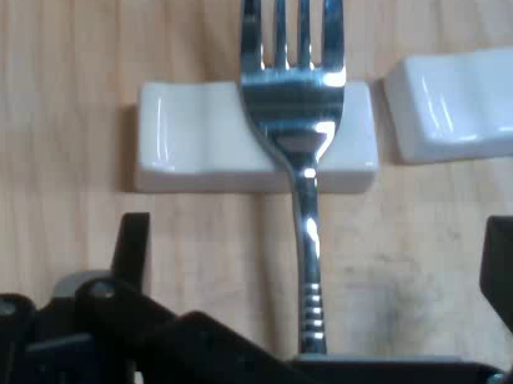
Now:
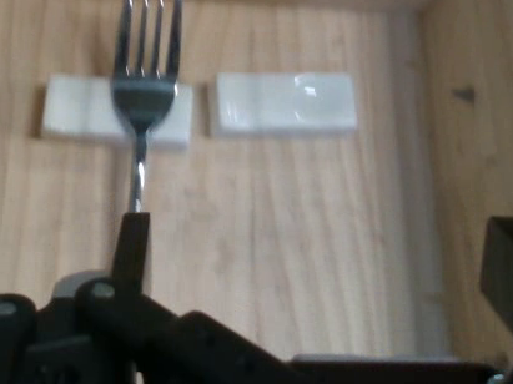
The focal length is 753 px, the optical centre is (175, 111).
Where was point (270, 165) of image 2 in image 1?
[508, 199]
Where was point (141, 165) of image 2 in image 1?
[310, 217]
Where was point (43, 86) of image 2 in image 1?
[130, 106]
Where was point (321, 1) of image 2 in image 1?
out of view
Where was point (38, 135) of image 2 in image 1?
[131, 184]
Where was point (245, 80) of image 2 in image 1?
[451, 64]
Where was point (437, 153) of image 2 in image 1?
out of view
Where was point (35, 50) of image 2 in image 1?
[112, 55]
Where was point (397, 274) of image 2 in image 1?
out of view
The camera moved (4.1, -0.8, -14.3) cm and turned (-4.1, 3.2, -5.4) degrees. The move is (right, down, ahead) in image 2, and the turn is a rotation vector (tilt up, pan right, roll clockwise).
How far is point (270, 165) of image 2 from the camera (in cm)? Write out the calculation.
In image 1: (508, 199)
Lens distortion: small
Without the rotation = (508, 199) rotated by (4.1, -3.2, 5.4) degrees = (450, 171)
Disparity in x = 450 - 270 = 180 px
Pixels from centre = 450 - 175 = 275 px
Depth = (focal length * move right - pixels from centre * move ahead) / disparity = (753 * 4.1 - 275 * (-14.3)) / 180 = (3087.3 - (-3932.5)) / 180 = 7019.8 / 180 = 39.0 cm
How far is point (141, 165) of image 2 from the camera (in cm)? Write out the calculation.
In image 1: (310, 217)
Lens distortion: small
Without the rotation = (310, 217) rotated by (4.1, -3.2, 5.4) degrees = (258, 172)
Disparity in x = 258 - 141 = 117 px
Pixels from centre = 258 - 175 = 83 px
Depth = (focal length * move right - pixels from centre * move ahead) / disparity = (753 * 4.1 - 83 * (-14.3)) / 117 = (3087.3 - (-1186.9)) / 117 = 4274.2 / 117 = 36.5 cm
